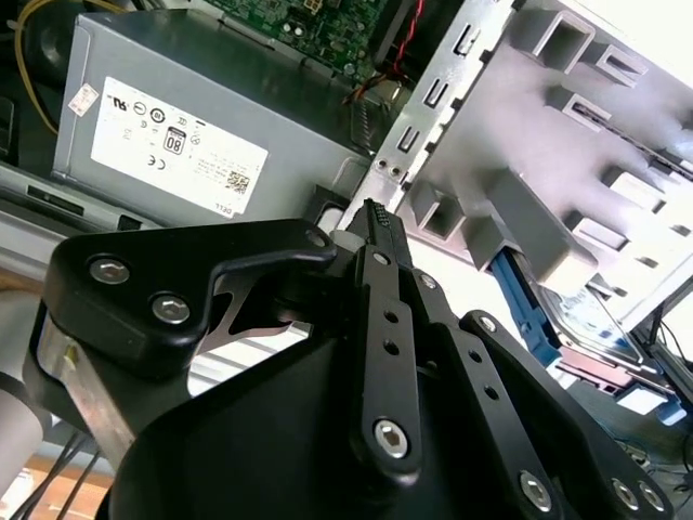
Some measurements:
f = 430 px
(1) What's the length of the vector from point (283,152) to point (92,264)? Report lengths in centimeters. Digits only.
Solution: 13.9
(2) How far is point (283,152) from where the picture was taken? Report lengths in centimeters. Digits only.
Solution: 20.5
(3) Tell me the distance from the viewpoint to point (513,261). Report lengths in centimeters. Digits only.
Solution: 34.8
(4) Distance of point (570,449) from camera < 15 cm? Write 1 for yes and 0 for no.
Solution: 1
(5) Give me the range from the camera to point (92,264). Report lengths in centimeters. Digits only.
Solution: 7.7
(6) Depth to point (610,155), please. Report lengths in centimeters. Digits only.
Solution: 35.3
